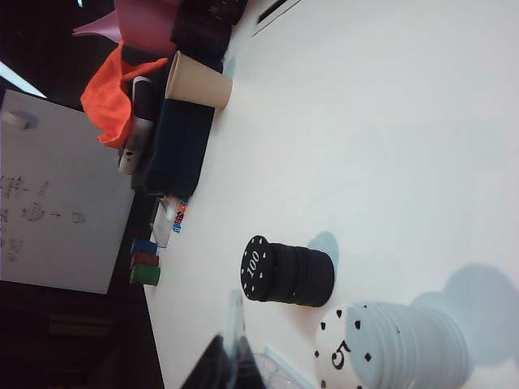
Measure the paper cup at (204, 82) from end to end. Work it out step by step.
True size ≈ 9.7 cm
Opposite edges: (170, 74), (231, 89)
Size in the image = sqrt((231 - 170)^2 + (89 - 74)^2) = 63 px
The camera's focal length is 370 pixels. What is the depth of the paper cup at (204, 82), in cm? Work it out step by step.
Distance from the camera = focal length * true size / size in the image = 370 * 9.7 / 63 = 57.0 cm
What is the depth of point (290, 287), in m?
0.235
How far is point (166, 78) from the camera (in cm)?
71.1
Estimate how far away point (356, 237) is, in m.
0.237
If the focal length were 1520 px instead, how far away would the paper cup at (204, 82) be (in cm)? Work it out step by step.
Distance from the camera = focal length * true size / size in the image = 1520 * 9.7 / 63 = 234.0 cm
